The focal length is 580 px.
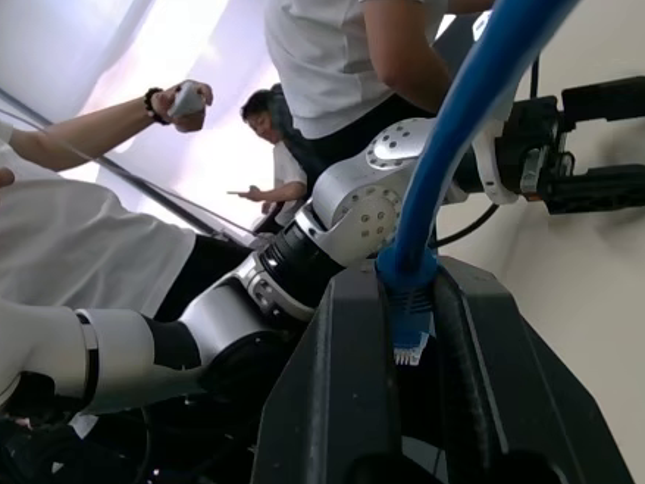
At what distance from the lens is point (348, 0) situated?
0.85 m

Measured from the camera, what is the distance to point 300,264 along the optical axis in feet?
1.22

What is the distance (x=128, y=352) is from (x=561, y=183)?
27.1 centimetres

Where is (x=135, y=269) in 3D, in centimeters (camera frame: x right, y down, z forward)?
(-28.5, 4.3, 90.5)

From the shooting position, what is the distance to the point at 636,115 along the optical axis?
1.159ft

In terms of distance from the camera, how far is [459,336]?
7.3 cm

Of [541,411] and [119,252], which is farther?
[119,252]

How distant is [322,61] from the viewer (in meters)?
0.90

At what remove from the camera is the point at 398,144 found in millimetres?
371

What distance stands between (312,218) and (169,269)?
58.2 centimetres

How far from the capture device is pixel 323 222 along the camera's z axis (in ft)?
1.21

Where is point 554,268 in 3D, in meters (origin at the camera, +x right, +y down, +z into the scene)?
(0.145, 0.017, 0.357)

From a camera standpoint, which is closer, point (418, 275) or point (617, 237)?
point (418, 275)

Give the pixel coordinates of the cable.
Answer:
[501, 61]

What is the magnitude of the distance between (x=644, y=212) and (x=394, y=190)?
0.14 m

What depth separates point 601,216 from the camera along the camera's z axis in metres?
0.35

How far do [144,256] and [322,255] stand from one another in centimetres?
60.9

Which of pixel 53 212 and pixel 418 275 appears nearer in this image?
pixel 418 275
